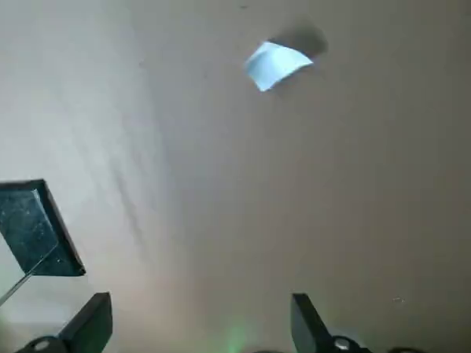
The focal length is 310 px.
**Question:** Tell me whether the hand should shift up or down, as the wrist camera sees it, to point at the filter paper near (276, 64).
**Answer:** up

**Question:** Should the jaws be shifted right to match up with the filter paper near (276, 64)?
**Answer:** Yep.

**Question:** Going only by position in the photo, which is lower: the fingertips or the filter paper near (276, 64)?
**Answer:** The fingertips.

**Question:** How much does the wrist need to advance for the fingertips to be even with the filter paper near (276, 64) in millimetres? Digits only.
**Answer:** 219

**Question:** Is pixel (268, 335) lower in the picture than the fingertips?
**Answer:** Yep.

